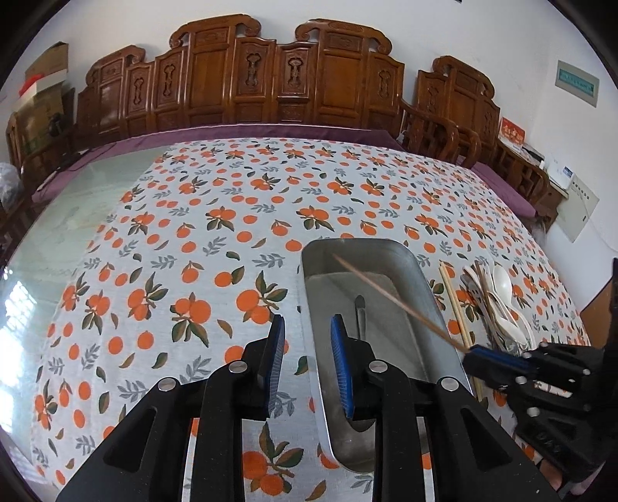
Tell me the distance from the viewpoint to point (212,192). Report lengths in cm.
Approx. 37.9 centimetres.
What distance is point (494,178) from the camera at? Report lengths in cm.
Approx. 96.8 centimetres.
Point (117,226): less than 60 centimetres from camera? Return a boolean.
True
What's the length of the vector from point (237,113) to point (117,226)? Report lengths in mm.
Approx. 1031 millimetres.
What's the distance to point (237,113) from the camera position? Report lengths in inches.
Approx. 40.7 inches.
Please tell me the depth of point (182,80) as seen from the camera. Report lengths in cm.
Approx. 87.2 centimetres.
